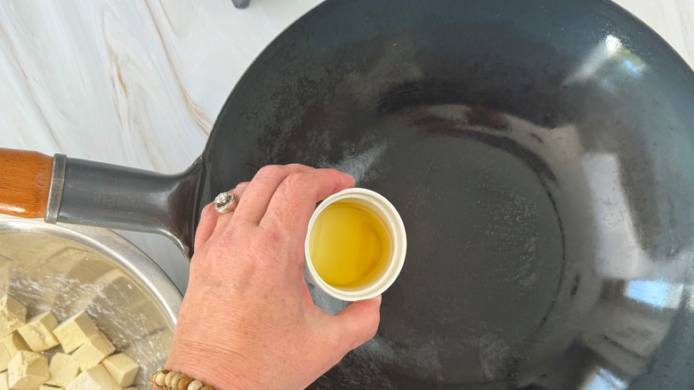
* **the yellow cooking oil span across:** 5 centimetres.
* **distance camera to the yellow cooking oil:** 44 centimetres.
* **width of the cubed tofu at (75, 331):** 2 centimetres.
